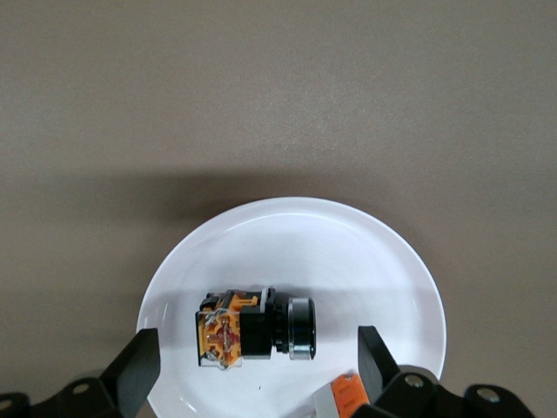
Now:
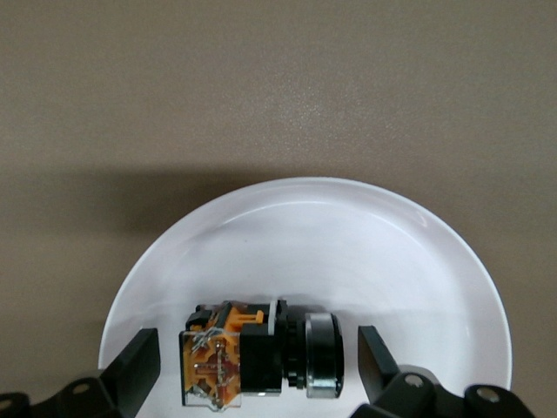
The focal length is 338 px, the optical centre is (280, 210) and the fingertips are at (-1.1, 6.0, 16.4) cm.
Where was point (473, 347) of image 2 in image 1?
[420, 326]
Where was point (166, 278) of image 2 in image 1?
[184, 272]
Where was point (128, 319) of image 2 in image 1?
[157, 302]
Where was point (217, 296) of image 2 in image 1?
[222, 285]
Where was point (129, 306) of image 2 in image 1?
[158, 292]
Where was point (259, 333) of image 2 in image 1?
[254, 312]
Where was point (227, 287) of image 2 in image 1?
[230, 278]
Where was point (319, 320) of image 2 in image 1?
[299, 302]
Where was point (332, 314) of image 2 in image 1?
[309, 298]
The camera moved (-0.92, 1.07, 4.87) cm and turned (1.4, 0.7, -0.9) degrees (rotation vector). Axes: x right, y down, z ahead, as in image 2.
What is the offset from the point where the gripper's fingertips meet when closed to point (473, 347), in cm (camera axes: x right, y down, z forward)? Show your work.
In image 1: (420, 326)
Lens distortion: small
Without the rotation = (420, 326) rotated by (-1.4, -0.7, 0.9) degrees = (414, 337)
Parallax in x = 414 − 473 = -59 px
Pixels from centre = 414 − 280 = 134 px
Depth = (focal length × move right − pixels from centre × move ahead) ÷ parallax = (338 × (-0.92) − 134 × 4.87) ÷ (-59) = (-310.96 − 652.58) ÷ (-59) = -963.54 ÷ (-59) = 16.3 cm
Right of the camera = (x − centre x) × depth ÷ focal length = (473 − 280) × 16.3 ÷ 338 = 9.3 cm
Down from the camera = (y − centre y) × depth ÷ focal length = (347 − 210) × 16.3 ÷ 338 = 6.6 cm
Offset = (right, down, depth) − fingertips = (9.3, 6.6, 16.3) − (-1.1, 6.0, 16.4) = (10.4, 0.6, -0.1) cm
Between the fingers? no
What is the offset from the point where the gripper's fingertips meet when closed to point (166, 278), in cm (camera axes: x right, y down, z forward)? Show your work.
In image 1: (184, 272)
Lens distortion: small
Without the rotation = (184, 272) rotated by (-1.4, -0.7, 0.9) degrees = (178, 279)
Parallax in x = 178 − 166 = 12 px
Pixels from centre = 178 − 280 = -102 px
Depth = (focal length × move right − pixels from centre × move ahead) ÷ parallax = (338 × (-0.92) − (-102) × 4.87) ÷ 12 = (-310.96 − (-496.74)) ÷ 12 = 185.78 ÷ 12 = 15.5 cm
Right of the camera = (x − centre x) × depth ÷ focal length = (166 − 280) × 15.5 ÷ 338 = -5.2 cm
Down from the camera = (y − centre y) × depth ÷ focal length = (278 − 210) × 15.5 ÷ 338 = 3.1 cm
Offset = (right, down, depth) − fingertips = (-5.2, 3.1, 15.5) − (-1.1, 6.0, 16.4) = (-4.1, -2.9, -0.9) cm
Between the fingers? no
